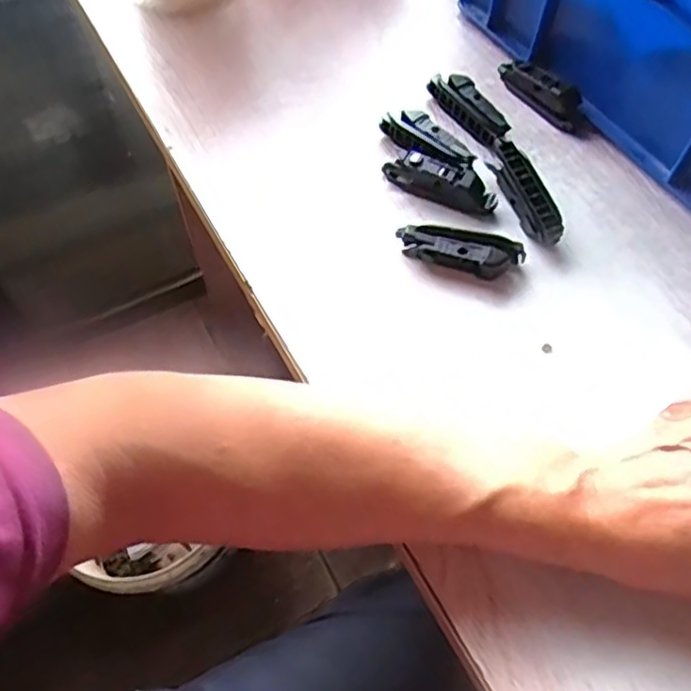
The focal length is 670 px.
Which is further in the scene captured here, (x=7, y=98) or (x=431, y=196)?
(x=7, y=98)

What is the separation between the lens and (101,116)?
1145 mm

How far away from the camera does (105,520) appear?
0.27 metres

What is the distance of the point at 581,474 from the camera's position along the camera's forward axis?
325mm

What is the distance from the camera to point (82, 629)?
0.96 m

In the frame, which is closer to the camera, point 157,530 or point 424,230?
point 157,530

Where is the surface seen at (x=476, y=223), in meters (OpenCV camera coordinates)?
(0.088, -0.082, 0.449)

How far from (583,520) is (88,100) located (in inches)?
41.02

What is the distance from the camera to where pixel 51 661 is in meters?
0.94

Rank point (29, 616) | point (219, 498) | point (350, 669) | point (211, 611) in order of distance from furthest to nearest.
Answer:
point (211, 611), point (29, 616), point (350, 669), point (219, 498)

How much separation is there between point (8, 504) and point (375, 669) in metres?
0.38

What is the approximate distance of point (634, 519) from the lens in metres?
0.31

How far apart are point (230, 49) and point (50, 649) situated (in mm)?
844

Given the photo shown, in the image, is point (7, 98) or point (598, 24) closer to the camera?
point (598, 24)

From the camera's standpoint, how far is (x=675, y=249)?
0.44 meters

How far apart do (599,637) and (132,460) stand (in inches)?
9.53

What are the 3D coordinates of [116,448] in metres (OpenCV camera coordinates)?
(-0.094, 0.042, 0.275)

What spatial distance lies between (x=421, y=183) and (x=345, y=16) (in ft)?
0.61

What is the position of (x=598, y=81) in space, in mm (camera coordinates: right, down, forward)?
(177, -185, 467)

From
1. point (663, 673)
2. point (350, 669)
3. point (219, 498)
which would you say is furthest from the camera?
point (350, 669)

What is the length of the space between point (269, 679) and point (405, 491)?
0.28 metres

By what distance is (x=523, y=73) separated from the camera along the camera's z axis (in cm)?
49.1

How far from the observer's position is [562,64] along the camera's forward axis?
0.48m
